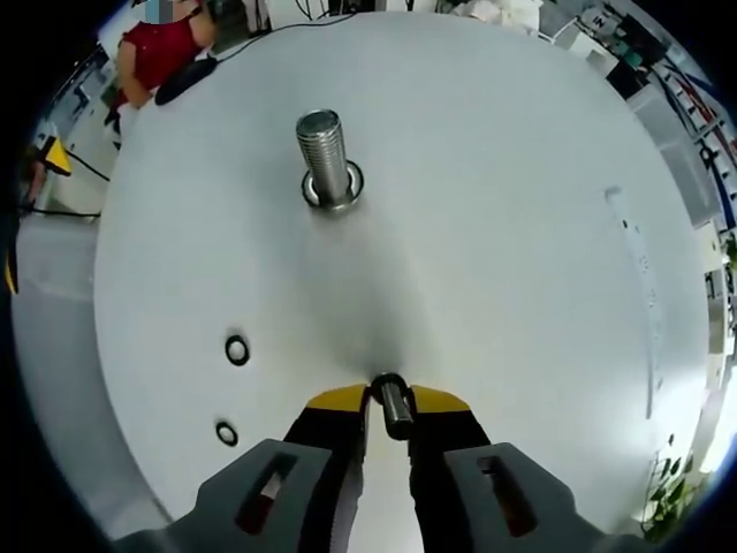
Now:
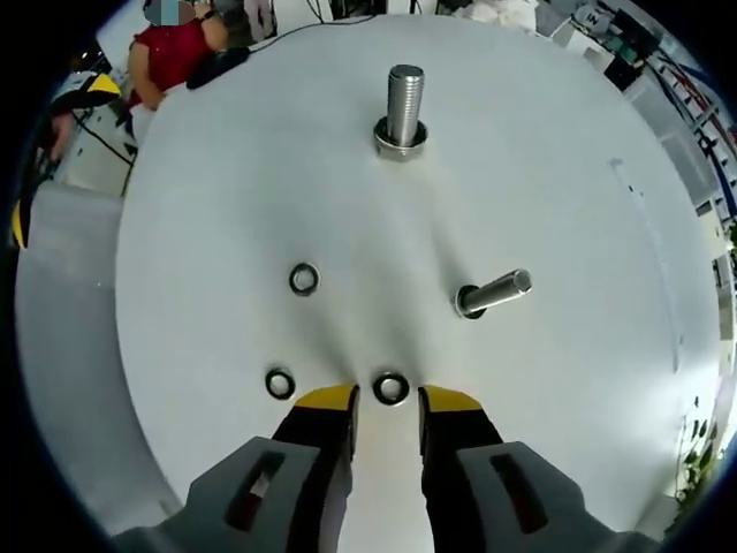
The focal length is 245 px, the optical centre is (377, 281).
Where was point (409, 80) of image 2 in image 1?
[321, 136]
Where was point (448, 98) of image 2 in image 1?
[410, 122]
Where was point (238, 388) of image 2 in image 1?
[198, 430]
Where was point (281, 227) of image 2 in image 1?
[218, 293]
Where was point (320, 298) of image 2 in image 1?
[252, 368]
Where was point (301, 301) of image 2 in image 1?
[237, 368]
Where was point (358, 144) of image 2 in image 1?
[294, 194]
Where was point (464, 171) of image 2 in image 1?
[410, 226]
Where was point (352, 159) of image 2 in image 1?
[285, 215]
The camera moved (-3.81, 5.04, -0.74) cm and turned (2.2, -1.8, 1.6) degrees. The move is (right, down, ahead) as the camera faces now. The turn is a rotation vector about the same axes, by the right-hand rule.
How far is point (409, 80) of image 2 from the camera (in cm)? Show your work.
Match in image 1: (321, 136)
Lens distortion: too large to triangulate
Depth by eye: about 9.3 cm
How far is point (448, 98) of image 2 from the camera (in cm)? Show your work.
Match in image 1: (410, 122)
Lens distortion: too large to triangulate
Depth by eye: about 17.5 cm
